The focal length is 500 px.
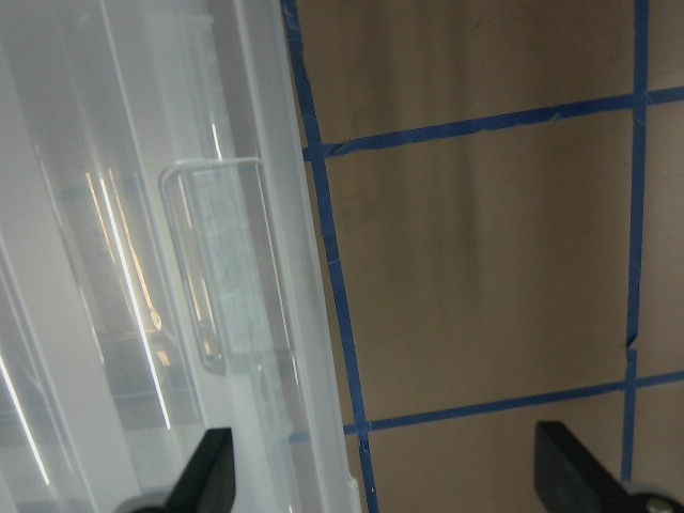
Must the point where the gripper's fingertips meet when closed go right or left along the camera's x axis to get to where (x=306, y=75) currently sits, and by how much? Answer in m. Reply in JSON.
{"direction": "left", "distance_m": 0.038}

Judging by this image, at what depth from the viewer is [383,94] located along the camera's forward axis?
34.9 centimetres

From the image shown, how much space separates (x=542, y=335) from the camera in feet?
1.36

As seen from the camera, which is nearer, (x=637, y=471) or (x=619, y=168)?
(x=619, y=168)

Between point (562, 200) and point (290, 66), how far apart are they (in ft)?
0.74

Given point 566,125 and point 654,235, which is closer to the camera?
point 566,125

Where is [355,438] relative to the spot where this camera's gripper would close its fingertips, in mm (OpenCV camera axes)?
(-2, 104, 282)

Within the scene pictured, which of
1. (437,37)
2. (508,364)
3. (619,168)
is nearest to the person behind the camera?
(437,37)

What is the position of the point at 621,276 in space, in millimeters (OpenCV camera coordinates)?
(224, 16, 400)

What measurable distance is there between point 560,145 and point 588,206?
0.176 feet

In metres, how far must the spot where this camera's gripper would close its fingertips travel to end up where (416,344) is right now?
0.26

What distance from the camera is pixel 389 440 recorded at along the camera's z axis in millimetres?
443

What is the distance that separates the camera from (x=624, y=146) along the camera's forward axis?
367mm

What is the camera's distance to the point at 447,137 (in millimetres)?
361

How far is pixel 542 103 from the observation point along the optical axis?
35.5 cm

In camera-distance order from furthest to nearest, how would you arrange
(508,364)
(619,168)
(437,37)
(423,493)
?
(423,493)
(508,364)
(619,168)
(437,37)

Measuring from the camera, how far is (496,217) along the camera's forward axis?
38.1 cm

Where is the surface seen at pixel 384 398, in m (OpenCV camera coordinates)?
(0.034, 0.122, 0.429)

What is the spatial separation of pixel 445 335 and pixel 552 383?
4.24 inches

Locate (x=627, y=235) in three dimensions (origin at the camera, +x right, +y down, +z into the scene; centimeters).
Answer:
(22.3, -1.6, 39.0)

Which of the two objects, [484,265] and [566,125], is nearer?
[566,125]

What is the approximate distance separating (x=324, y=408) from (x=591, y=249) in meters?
0.26

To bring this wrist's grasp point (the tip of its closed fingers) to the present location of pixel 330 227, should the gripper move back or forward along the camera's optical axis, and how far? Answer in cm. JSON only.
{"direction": "forward", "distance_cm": 21.9}

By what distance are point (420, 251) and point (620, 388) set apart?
22.3 cm

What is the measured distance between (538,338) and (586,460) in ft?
1.03

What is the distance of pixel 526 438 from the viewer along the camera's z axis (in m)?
0.45

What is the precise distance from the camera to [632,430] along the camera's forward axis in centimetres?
45.0
